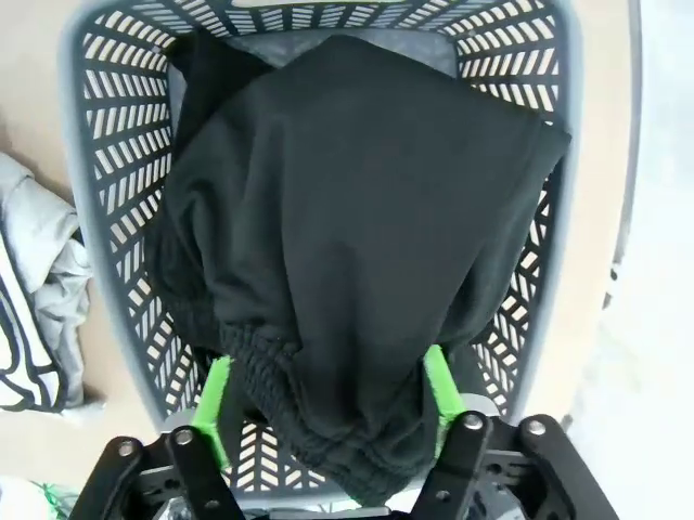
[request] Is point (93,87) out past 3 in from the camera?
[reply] yes
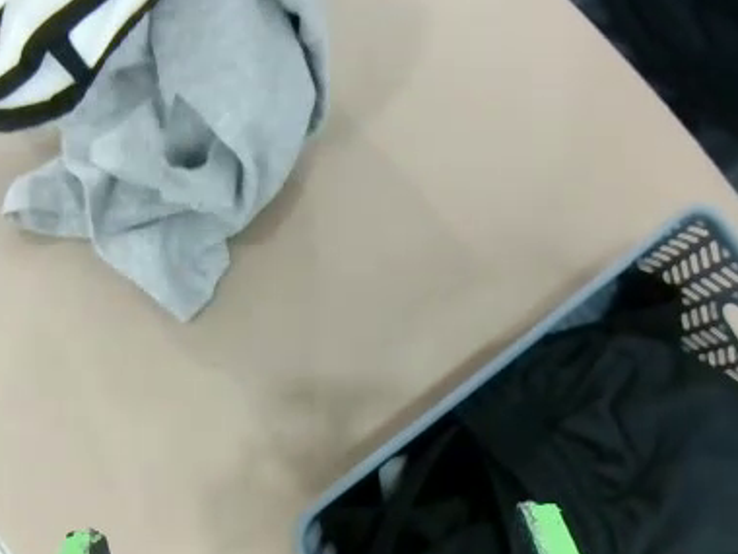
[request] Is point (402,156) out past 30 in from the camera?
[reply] no
